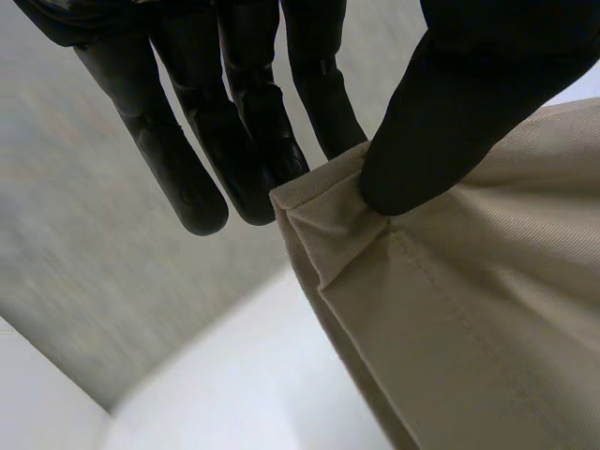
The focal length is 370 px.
- camera depth of point (210, 290): 27.6 inches.
- point (197, 291) distance from lens: 27.3 inches.
- point (77, 267) depth from viewpoint: 24.8 inches.
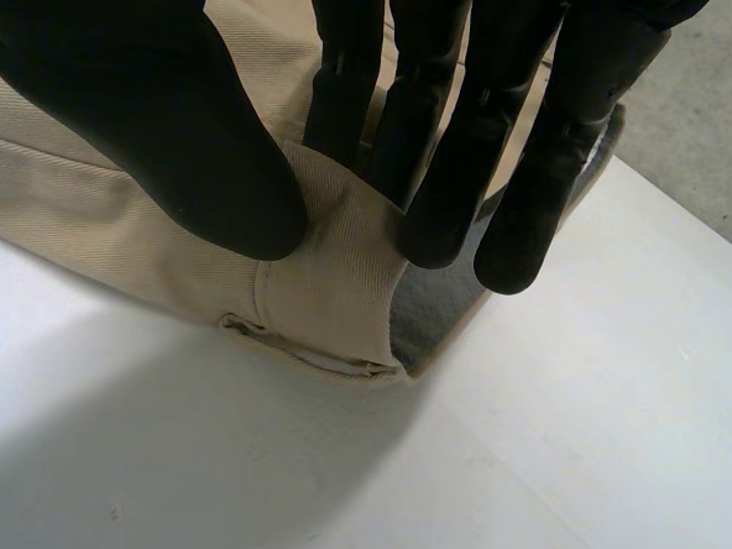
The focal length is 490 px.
- camera depth of point (51, 408): 4.5 inches.
- point (658, 241) distance from lens: 17.2 inches.
- point (648, 522) depth from viewpoint: 7.3 inches.
